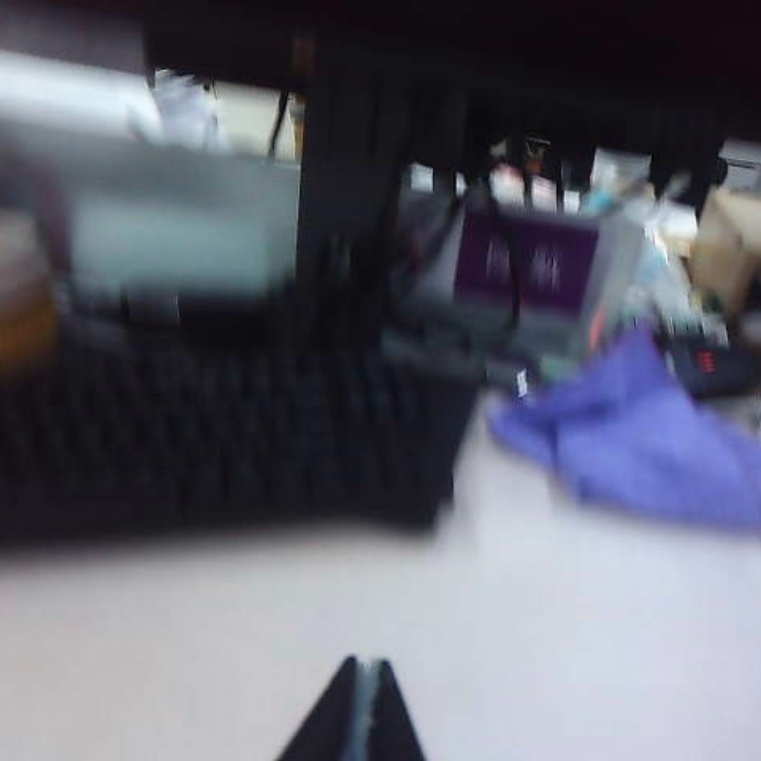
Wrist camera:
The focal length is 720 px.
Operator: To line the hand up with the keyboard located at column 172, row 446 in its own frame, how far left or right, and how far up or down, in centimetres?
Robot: It's 15.6 cm to the left and 16.9 cm down.
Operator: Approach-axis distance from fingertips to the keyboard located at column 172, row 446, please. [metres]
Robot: Close to 0.301 m.
